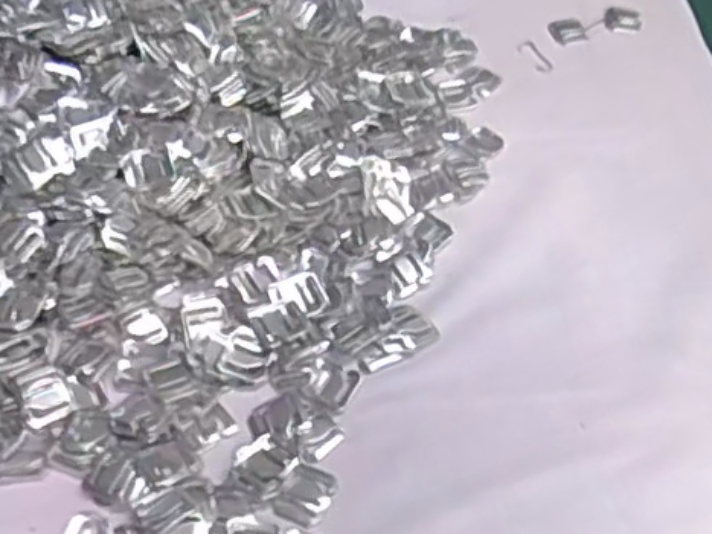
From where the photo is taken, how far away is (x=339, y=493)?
50.3 cm

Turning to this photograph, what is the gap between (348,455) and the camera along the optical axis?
520 millimetres

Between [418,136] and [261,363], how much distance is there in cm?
23.5

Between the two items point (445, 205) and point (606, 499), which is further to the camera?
point (445, 205)

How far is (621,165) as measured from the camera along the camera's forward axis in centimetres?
68.6

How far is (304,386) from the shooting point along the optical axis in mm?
550

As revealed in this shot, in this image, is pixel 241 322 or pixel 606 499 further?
pixel 241 322

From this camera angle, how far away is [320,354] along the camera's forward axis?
1.840 feet

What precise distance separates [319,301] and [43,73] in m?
0.264

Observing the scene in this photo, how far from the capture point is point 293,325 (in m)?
0.567

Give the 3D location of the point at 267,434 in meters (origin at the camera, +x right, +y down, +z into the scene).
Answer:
(-0.052, 0.099, 0.518)

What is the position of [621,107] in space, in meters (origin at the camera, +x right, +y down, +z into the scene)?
(0.219, -0.131, 0.735)

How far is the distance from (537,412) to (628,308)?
0.107m

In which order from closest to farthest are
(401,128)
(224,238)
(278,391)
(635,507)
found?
1. (635,507)
2. (278,391)
3. (224,238)
4. (401,128)

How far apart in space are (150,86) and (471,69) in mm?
276

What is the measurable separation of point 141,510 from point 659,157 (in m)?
0.462

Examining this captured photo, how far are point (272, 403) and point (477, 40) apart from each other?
1.353 feet

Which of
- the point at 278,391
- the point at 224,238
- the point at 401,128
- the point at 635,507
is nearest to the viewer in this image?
the point at 635,507

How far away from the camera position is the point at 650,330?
0.578m

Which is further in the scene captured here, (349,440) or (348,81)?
(348,81)

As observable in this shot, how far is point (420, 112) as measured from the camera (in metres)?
0.707

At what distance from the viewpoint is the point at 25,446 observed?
51.5 cm

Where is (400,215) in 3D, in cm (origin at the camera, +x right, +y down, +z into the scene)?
(3.2, -3.7, 64.3)
